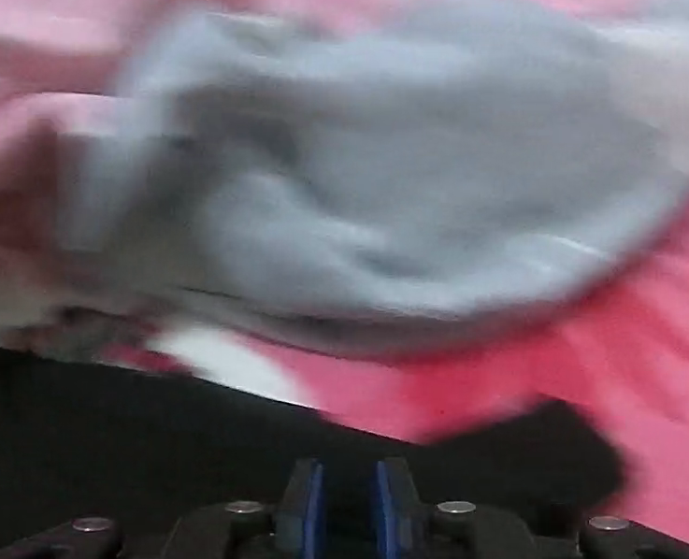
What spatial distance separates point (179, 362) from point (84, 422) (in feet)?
0.172

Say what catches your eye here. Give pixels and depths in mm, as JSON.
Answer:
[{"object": "black cloth garment", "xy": [58, 445], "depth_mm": 226}]

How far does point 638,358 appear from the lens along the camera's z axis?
23.6 cm

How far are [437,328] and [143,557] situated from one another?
189mm

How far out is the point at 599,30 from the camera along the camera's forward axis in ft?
0.837

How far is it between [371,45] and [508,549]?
0.194 meters

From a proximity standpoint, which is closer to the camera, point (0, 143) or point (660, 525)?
point (660, 525)

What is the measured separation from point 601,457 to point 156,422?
0.462ft

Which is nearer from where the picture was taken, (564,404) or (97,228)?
(564,404)

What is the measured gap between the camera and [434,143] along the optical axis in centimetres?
24.9

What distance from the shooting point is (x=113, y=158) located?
24.6 centimetres

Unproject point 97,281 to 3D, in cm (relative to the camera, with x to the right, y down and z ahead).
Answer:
(-11.3, 0.0, 31.4)

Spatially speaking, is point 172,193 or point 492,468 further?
point 172,193

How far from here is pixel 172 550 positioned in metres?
0.084

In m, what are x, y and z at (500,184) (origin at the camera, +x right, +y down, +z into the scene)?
(0.056, -0.035, 0.253)

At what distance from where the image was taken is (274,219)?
259mm

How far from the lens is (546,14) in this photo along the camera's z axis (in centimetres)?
24.9

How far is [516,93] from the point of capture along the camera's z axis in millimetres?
248
